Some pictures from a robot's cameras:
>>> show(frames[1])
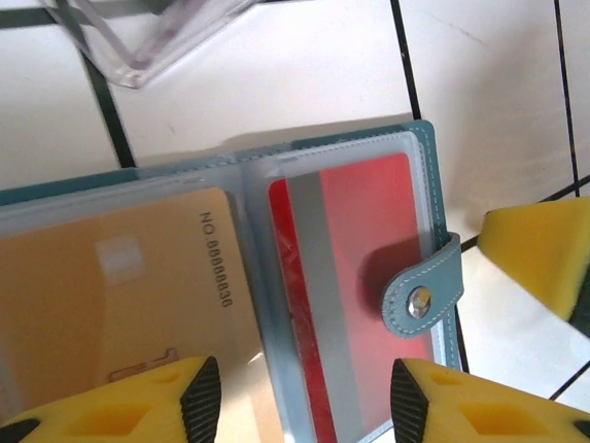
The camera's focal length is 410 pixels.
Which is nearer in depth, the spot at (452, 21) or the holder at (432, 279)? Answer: The holder at (432, 279) is closer.
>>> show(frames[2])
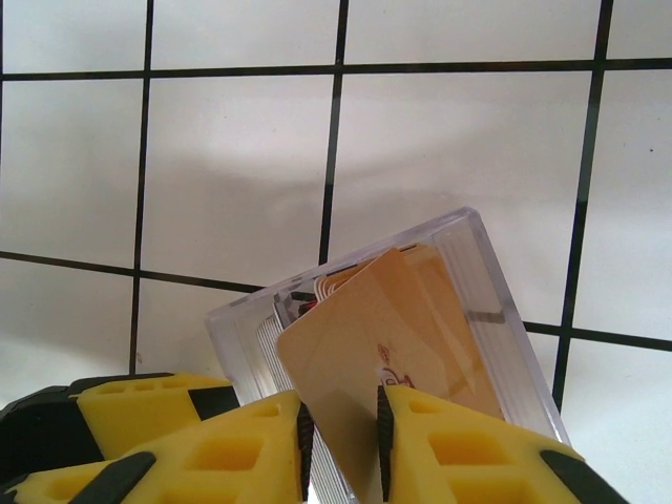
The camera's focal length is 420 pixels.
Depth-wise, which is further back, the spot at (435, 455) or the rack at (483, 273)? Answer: That's the rack at (483, 273).
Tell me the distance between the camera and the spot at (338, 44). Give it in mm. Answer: It's about 178 millimetres away.
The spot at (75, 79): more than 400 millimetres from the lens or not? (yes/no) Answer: No.
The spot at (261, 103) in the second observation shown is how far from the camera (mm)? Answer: Looks like 189 millimetres.
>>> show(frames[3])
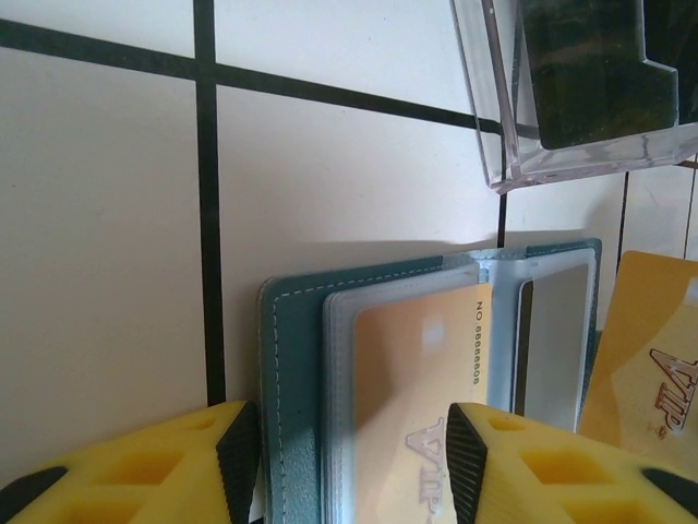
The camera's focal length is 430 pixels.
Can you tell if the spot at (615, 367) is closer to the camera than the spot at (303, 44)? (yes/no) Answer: No.
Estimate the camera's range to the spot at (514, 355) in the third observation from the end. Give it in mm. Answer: Roughly 186 millimetres.
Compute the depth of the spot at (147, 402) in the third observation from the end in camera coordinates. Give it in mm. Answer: 70 millimetres, roughly.
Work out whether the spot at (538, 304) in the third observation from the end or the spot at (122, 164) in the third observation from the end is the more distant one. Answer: The spot at (538, 304) in the third observation from the end, I'd say.
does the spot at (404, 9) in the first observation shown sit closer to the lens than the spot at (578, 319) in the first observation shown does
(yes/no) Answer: No.
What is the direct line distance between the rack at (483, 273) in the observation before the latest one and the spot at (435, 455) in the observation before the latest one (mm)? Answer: Just about 114 millimetres.
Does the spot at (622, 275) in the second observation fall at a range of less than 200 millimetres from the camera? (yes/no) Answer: Yes.
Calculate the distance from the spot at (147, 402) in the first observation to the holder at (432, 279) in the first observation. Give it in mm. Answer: It's about 95 millimetres.
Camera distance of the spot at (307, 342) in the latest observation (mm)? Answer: The depth is 89 millimetres.
